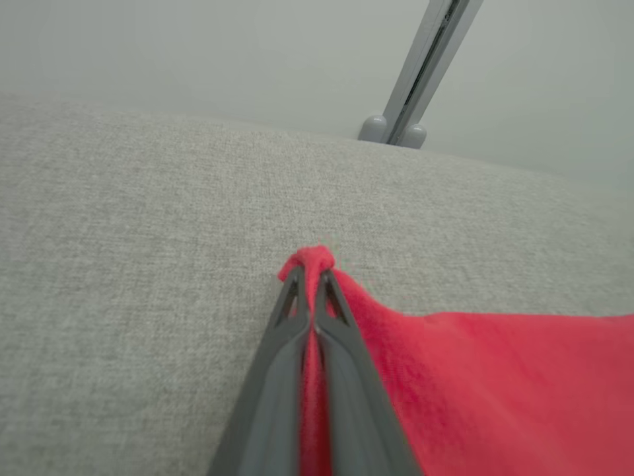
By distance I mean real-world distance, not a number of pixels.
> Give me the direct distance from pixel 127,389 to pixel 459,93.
~59.0 cm
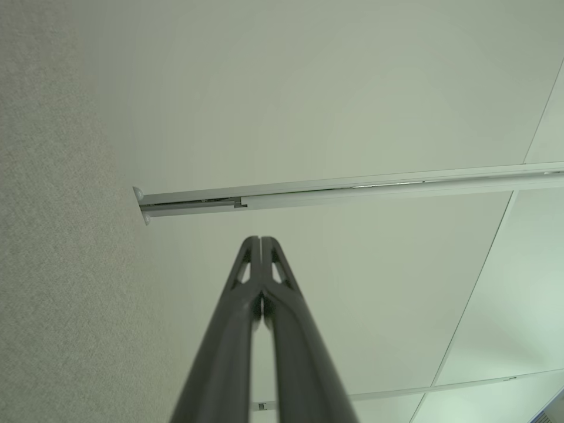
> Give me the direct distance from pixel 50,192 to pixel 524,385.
~201.2 cm
